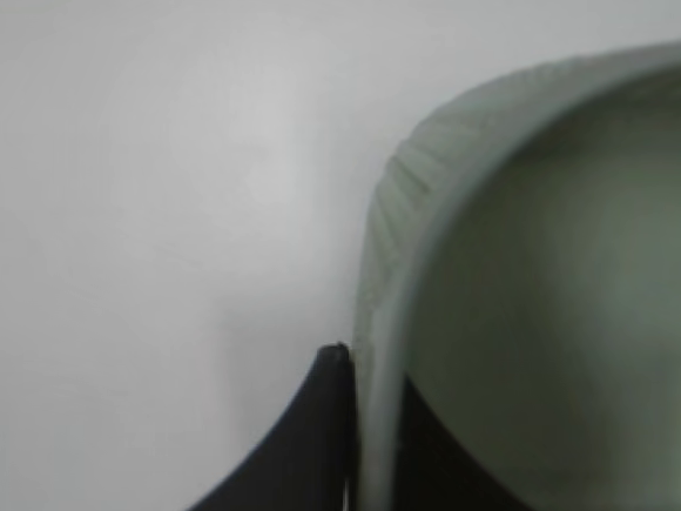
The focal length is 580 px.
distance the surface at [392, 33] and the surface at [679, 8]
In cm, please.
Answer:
9.5 centimetres or so.
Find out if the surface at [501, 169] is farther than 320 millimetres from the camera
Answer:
no
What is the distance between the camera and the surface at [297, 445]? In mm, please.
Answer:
That's 82 millimetres.
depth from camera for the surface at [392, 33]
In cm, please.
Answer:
The surface at [392, 33] sits about 19.3 centimetres away.
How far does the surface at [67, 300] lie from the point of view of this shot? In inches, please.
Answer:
Depth: 8.2 inches.
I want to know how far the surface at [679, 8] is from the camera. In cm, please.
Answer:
I'd estimate 19.0 centimetres.
